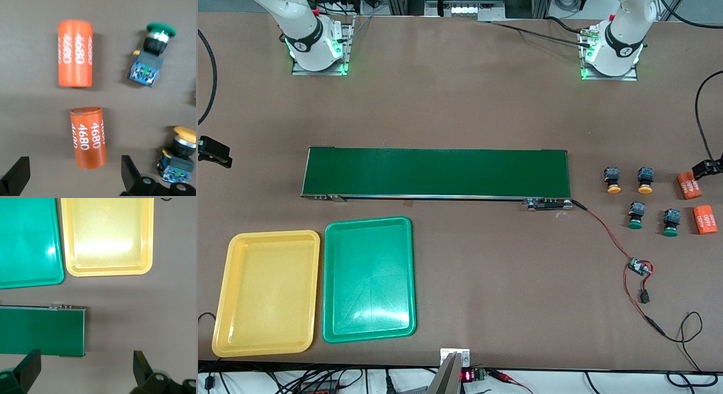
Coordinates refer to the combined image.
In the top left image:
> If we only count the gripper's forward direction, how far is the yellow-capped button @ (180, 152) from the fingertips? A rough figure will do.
50 millimetres
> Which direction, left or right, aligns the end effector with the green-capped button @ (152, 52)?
right
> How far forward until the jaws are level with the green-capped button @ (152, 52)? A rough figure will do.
51 millimetres
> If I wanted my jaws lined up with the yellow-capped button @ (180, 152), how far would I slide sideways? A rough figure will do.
right 140 millimetres
